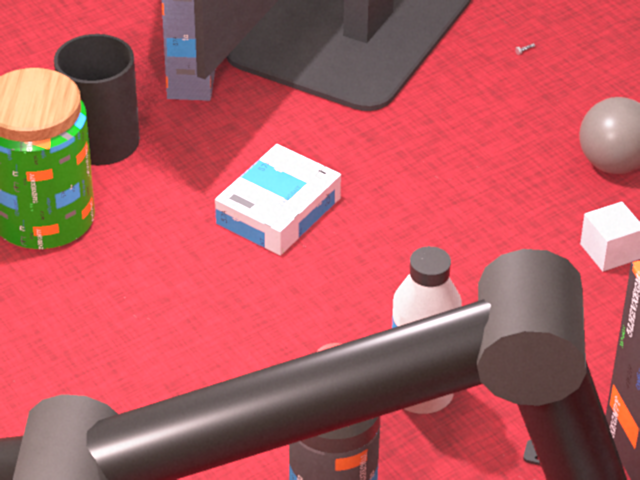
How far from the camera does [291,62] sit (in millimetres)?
1794

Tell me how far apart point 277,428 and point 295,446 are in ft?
0.974

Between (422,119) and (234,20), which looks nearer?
(234,20)

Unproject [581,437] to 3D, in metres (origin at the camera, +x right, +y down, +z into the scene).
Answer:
(0.150, 0.113, 1.113)

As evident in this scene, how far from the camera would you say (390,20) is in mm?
1843

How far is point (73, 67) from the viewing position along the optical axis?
1.698 m

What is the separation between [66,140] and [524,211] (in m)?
0.398

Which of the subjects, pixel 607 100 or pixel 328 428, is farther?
pixel 607 100

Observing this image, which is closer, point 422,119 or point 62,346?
point 62,346

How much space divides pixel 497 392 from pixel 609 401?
404 millimetres

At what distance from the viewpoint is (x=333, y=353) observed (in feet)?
3.532

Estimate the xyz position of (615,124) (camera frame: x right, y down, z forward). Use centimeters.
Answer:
(25.2, -9.8, 165.5)

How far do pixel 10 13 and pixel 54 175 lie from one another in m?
0.349

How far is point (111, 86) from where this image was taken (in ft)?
5.398

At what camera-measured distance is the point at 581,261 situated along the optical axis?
5.313 feet

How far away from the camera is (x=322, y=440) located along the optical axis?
133.9cm

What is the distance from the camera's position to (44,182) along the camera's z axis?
5.136ft
